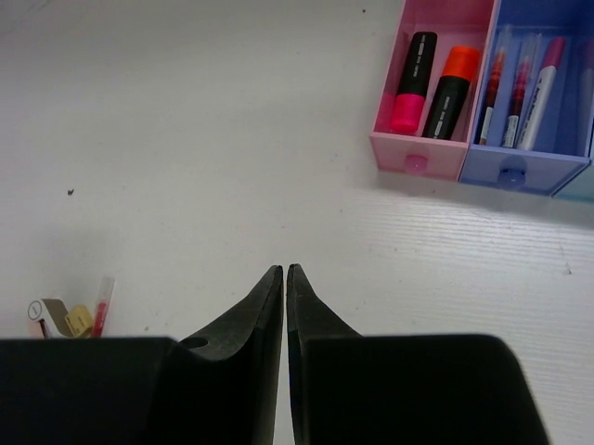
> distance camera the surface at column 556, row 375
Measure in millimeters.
276 mm.
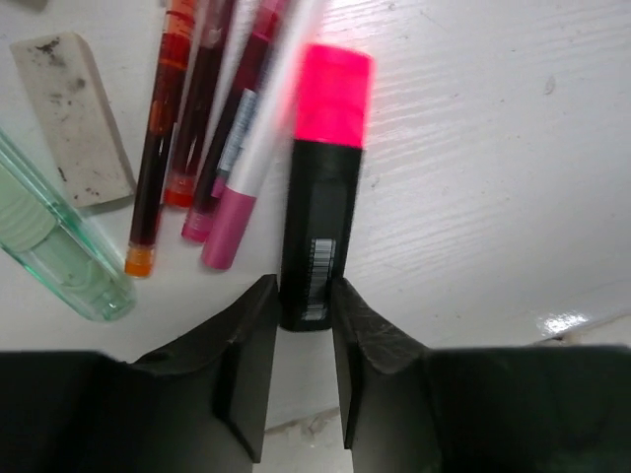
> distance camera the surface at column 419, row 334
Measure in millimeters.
176 mm.
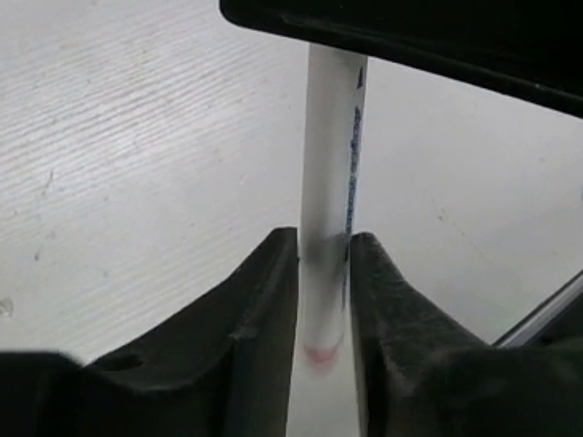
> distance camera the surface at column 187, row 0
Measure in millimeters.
382 mm.
